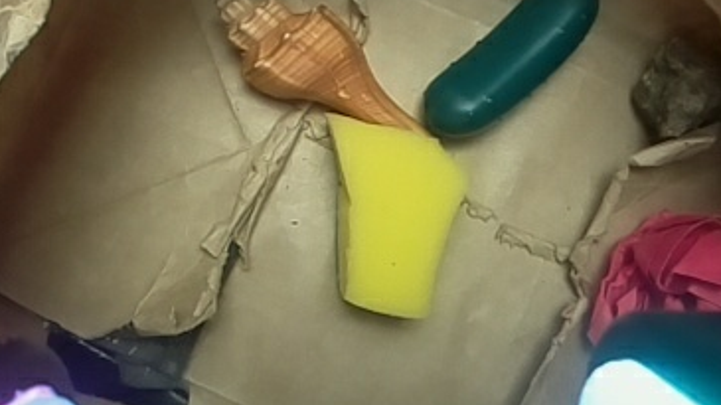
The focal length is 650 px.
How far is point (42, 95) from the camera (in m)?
0.225
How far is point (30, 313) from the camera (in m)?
0.215
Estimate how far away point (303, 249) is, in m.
0.218
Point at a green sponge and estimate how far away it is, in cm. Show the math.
Position in the image: (398, 222)
Endpoints: (394, 130), (409, 319)
Size in pixels = sqrt((409 - 394)**2 + (319 - 130)**2) = 190 px
True size ~ 5.6 cm
Depth = focal length * true size / size in pixels = 650 * 5.6 / 190 = 19.2 cm
